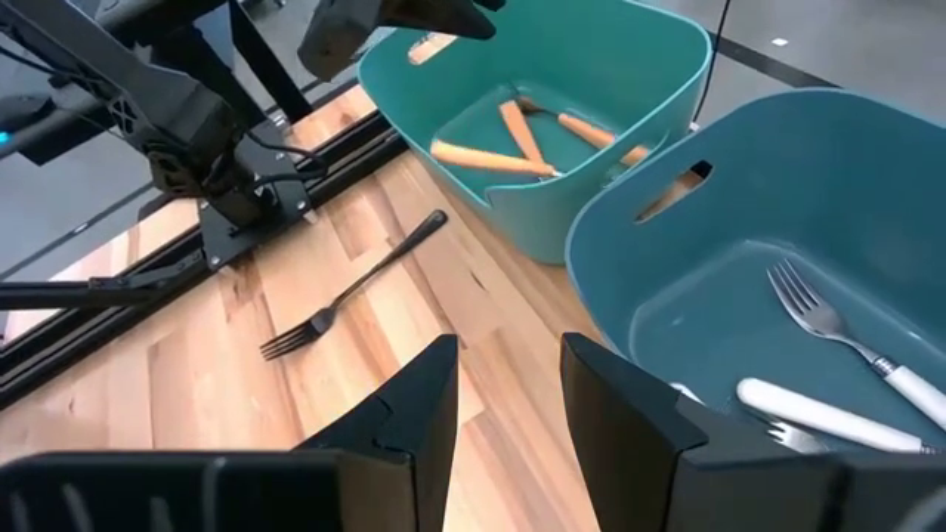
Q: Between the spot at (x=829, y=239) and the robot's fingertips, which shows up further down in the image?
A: The robot's fingertips are further down in the image.
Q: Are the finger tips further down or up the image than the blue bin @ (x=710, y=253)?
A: The finger tips are further down in the image.
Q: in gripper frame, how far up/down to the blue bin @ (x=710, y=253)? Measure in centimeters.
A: The TCP, moving up or down in the gripper frame to center on the blue bin @ (x=710, y=253), needs to go 5.4 cm down.
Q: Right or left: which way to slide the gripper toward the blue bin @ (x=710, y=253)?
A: For the blue bin @ (x=710, y=253), it's right.
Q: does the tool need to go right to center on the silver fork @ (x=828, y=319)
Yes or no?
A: yes
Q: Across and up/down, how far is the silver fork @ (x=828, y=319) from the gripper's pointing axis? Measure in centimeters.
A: It's 21.6 cm right and 8.0 cm down in the gripper's frame.
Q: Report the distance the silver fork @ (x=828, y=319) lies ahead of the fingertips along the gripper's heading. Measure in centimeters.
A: 17.4 cm more.
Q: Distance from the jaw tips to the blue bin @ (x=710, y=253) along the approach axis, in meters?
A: Something like 0.227 m.
